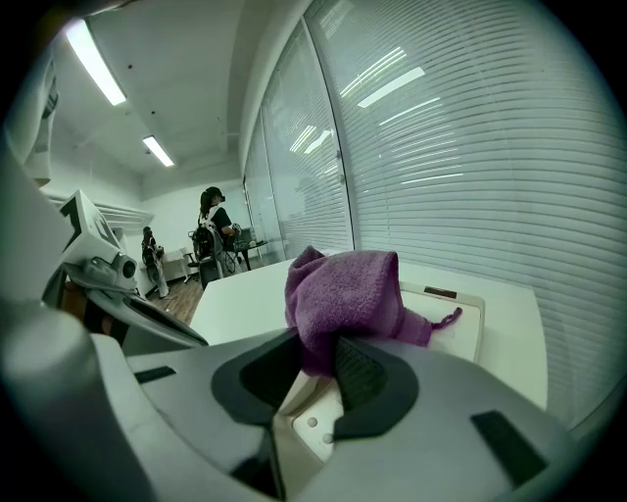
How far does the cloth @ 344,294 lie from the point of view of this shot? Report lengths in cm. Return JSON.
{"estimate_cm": 9.4}

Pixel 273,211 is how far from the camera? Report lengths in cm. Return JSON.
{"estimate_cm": 164.4}

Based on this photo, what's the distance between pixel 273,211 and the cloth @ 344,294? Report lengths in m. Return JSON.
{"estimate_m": 1.702}

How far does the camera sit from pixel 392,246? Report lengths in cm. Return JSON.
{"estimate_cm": 50.0}

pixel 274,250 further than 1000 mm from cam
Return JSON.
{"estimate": true}

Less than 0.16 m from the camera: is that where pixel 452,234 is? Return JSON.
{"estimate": false}

